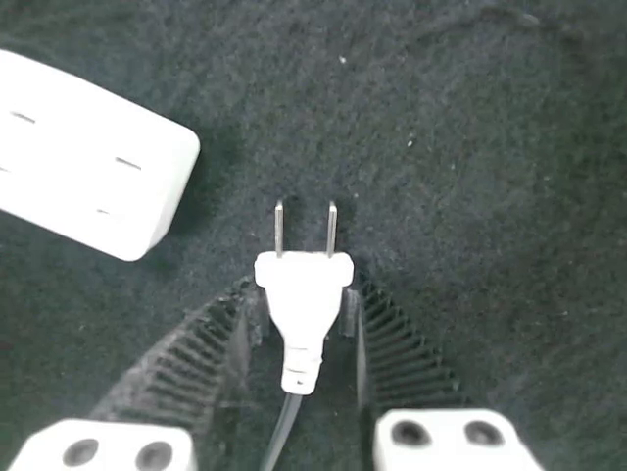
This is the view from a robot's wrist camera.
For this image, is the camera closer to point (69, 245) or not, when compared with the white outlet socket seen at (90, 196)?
No
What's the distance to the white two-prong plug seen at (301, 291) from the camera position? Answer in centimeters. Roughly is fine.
About 11 cm.
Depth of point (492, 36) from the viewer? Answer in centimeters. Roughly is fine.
It's 10 cm away.
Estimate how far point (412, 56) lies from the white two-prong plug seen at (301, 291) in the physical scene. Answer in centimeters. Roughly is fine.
Around 6 cm.
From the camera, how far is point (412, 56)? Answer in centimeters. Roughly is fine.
Around 10 cm.
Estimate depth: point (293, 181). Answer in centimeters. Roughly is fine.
Approximately 11 cm.
